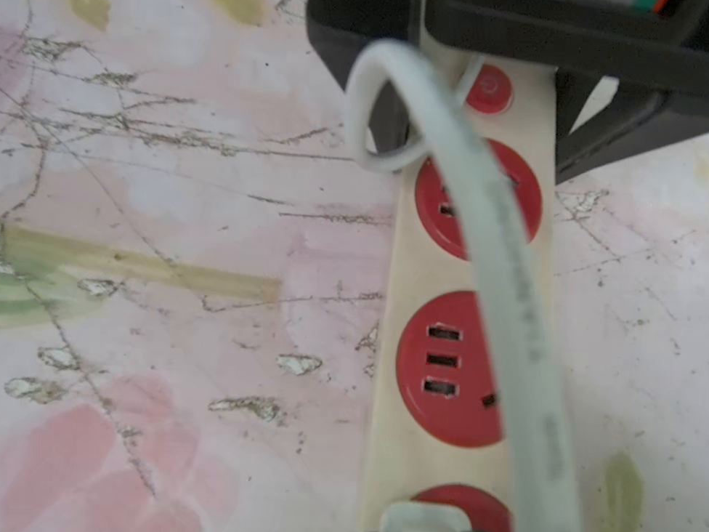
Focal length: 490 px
1. Tell me how far it is between the spot at column 428, row 502 and the spot at column 319, row 335. (Unit: centimeters)
6.3 centimeters
2. Can you tell how far the spot at column 588, row 245 is from the camera? (Unit: centimeters)
16.6 centimeters
3. Estimate depth: the spot at column 643, row 384. (Unit: centimeters)
15.0 centimeters
4. For this image, is the camera closer to the spot at column 428, row 502 or not, when compared with the spot at column 75, row 299? Return a boolean.
true
5. please estimate depth for the spot at column 25, row 490
(Unit: centimeters)
14.3 centimeters
6. does the camera sit more than 33 centimeters from the spot at column 319, row 335
Return a boolean.
false
7. Estimate how far from the lens the spot at column 100, row 229 is. (Unit: centimeters)
16.7 centimeters
8. Can you measure the spot at column 588, row 245 to the spot at column 643, row 384? (Unit: centimeters)
4.8 centimeters
